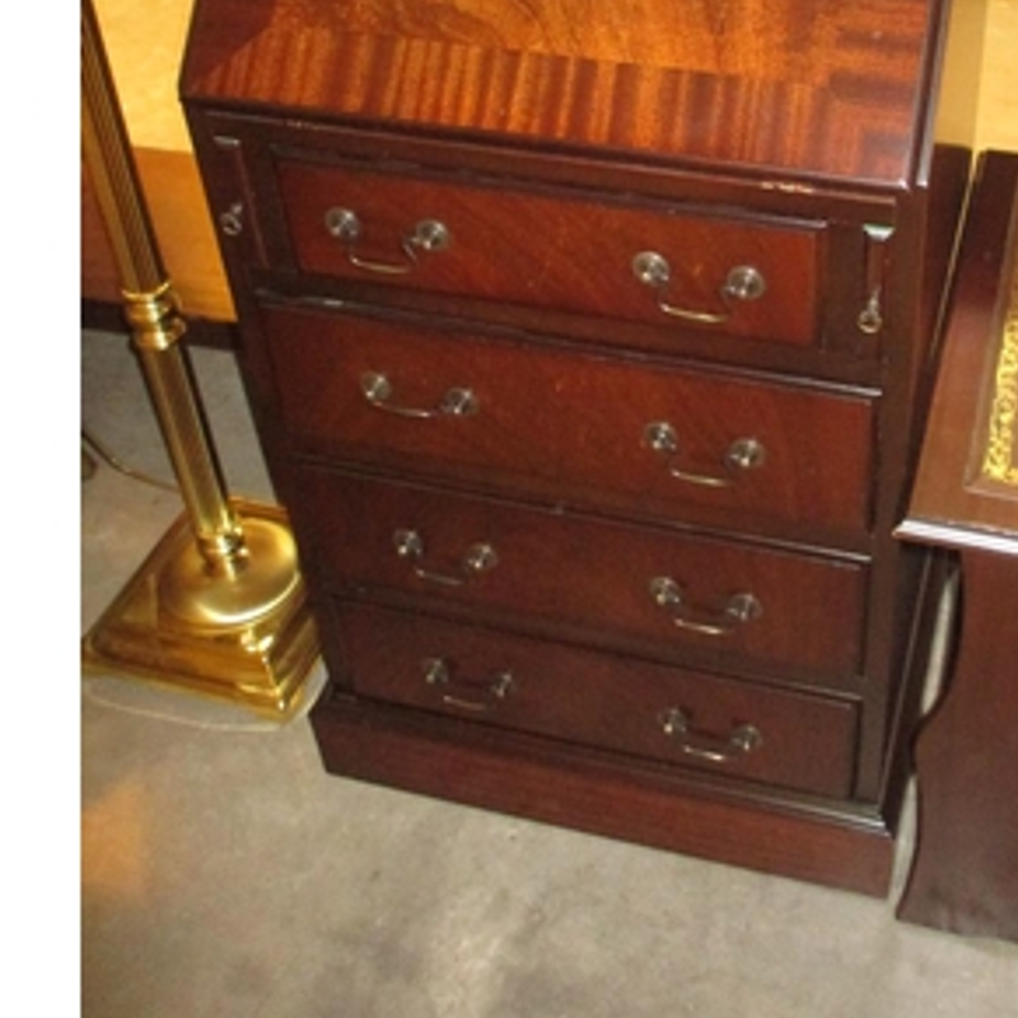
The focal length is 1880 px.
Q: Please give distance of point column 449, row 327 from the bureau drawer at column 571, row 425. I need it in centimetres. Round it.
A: 12
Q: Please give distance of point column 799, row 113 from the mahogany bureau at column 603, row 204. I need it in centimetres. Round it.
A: 16
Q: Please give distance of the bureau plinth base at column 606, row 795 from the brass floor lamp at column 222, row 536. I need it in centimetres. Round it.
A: 50
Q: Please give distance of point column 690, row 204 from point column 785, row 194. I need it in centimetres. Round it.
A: 7
